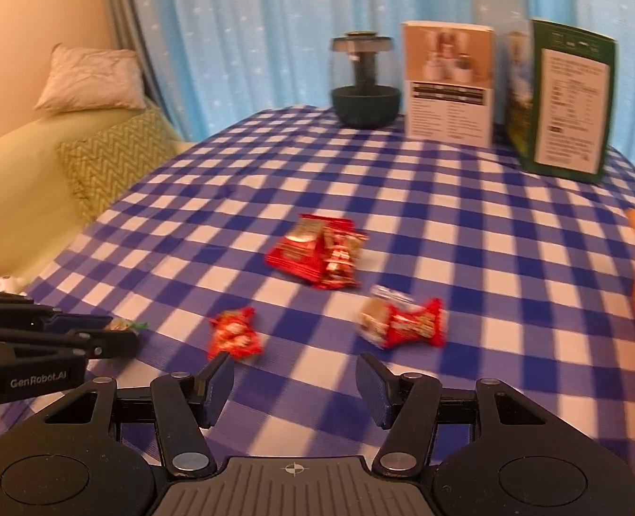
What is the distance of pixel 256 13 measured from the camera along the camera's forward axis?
83.3 cm

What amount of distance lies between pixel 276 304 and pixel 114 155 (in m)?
1.066

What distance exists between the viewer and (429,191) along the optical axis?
362 millimetres

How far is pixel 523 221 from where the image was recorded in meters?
0.307

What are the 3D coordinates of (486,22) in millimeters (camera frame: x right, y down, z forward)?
(323, -443, 502)

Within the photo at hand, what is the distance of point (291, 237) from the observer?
10.70 inches

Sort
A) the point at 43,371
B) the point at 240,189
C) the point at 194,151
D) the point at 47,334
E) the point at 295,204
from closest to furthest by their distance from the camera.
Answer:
1. the point at 43,371
2. the point at 47,334
3. the point at 295,204
4. the point at 240,189
5. the point at 194,151

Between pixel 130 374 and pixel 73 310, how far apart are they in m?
0.115

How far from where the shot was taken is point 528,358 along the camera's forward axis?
0.628 feet

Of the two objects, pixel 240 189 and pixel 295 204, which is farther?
pixel 240 189

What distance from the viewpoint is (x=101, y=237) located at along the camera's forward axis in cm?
36.2

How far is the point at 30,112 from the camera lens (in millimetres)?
960

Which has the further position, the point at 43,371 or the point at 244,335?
the point at 244,335

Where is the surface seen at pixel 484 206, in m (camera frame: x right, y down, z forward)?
(0.171, -0.054, 0.332)

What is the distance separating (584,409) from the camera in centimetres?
15.4

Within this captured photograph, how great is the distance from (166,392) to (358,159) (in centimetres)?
41.7

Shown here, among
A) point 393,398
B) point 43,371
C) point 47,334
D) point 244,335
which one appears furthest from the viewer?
point 244,335

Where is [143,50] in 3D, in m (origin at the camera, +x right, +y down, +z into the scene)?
(-0.689, -0.863, 1.142)

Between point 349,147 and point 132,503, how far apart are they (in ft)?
1.658

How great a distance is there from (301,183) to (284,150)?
0.412 feet

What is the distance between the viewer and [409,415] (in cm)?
7.3

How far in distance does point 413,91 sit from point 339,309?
38.6 cm
